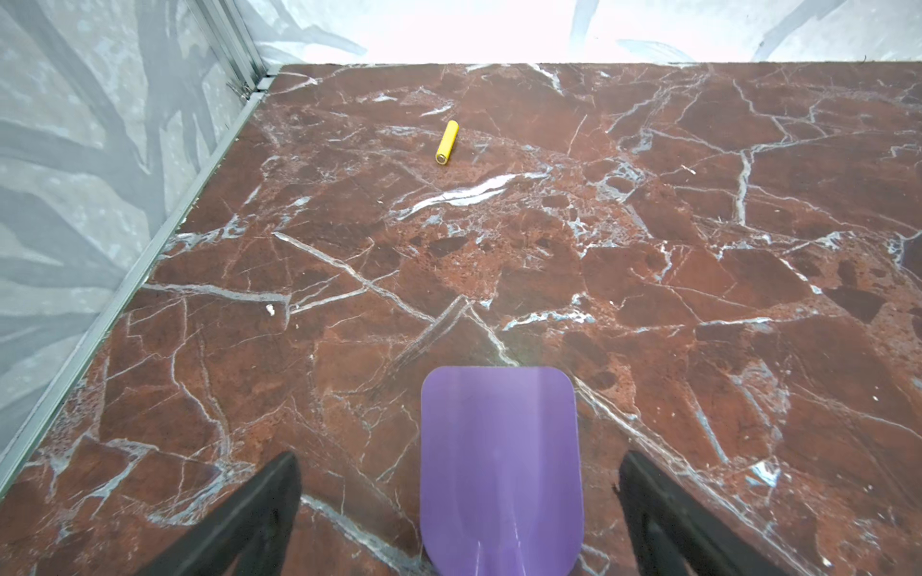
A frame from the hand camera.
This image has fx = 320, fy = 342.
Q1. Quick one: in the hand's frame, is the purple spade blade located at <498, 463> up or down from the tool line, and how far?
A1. Go 4.1 cm down.

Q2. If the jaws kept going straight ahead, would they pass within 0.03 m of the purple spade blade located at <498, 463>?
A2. Nope.

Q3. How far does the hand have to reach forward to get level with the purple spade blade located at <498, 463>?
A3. 3.3 cm or so.

